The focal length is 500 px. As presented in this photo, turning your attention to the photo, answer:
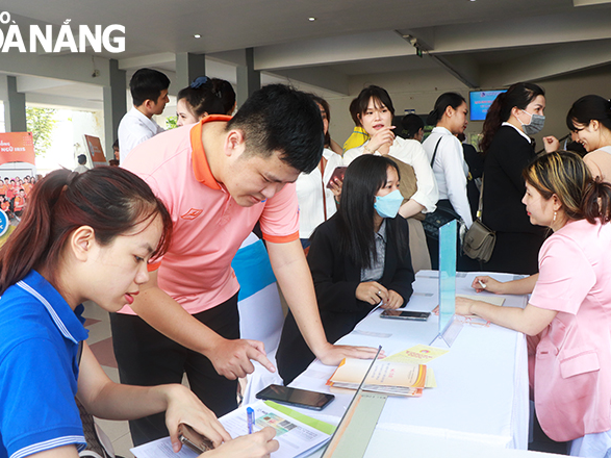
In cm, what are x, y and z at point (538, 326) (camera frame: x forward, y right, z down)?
(141, 66, 28)

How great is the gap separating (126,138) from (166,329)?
5.99 ft

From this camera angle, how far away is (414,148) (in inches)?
104

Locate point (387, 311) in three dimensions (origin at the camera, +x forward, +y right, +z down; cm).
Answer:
(168, 28, 28)

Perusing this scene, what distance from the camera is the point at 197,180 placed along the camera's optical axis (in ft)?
3.68

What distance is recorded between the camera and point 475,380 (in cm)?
110

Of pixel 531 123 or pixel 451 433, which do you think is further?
pixel 531 123

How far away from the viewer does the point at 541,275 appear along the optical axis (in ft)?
4.71

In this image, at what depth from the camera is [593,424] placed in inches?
52.9

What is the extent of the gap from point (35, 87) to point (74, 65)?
2.43 m

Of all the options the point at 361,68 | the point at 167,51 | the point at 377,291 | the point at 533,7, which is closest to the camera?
the point at 377,291

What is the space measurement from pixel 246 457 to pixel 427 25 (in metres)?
6.55

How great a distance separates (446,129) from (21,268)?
257 centimetres

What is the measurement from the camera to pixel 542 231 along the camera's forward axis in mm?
2386

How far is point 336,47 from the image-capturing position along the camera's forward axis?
8.14 metres

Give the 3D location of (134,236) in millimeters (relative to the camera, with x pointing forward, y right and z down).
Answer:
(779, -265, 12)

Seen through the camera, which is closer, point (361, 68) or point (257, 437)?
point (257, 437)

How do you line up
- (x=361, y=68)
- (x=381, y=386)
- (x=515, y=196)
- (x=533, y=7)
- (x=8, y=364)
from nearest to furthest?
(x=8, y=364)
(x=381, y=386)
(x=515, y=196)
(x=533, y=7)
(x=361, y=68)

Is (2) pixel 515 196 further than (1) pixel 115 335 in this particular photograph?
Yes

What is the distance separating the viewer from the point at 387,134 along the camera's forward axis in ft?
8.24

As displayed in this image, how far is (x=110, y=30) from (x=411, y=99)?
6881 millimetres

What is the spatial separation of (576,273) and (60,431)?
131 cm

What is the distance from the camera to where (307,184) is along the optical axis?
2.62 meters
